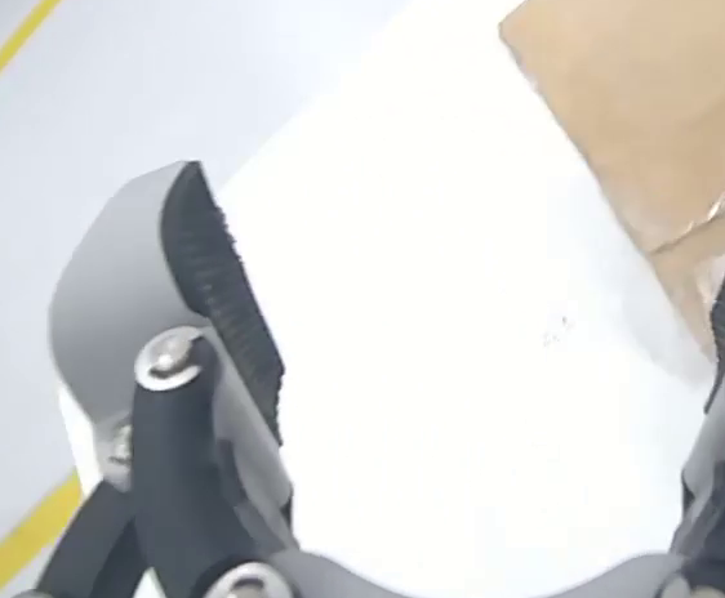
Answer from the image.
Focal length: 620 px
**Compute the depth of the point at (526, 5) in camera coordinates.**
22.8 centimeters

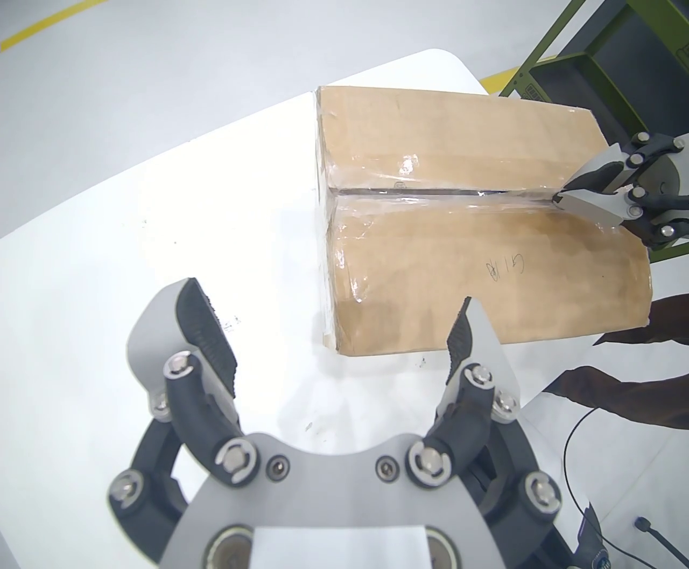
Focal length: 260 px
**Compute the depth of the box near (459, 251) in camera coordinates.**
20.4 centimeters

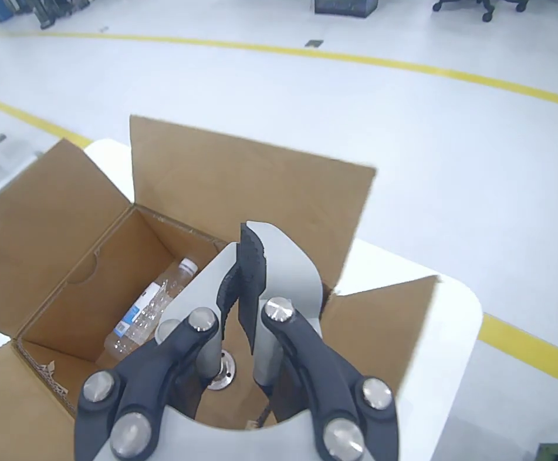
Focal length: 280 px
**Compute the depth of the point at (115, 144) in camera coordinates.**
75.3 centimeters

